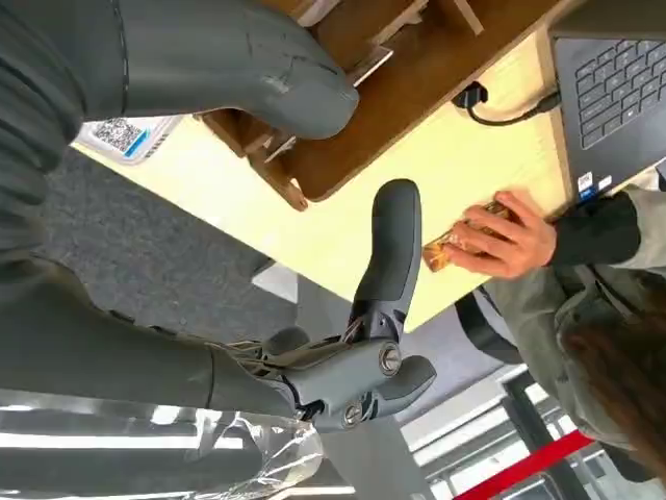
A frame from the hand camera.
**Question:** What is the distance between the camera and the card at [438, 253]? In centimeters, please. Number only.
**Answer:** 51.1

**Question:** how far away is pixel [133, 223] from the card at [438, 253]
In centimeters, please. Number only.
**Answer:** 102.8

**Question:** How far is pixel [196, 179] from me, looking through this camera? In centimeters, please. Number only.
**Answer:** 33.9

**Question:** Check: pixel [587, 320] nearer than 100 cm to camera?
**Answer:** Yes.

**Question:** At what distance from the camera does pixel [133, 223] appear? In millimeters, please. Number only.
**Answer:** 1282

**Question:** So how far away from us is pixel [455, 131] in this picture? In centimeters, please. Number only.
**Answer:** 38.5

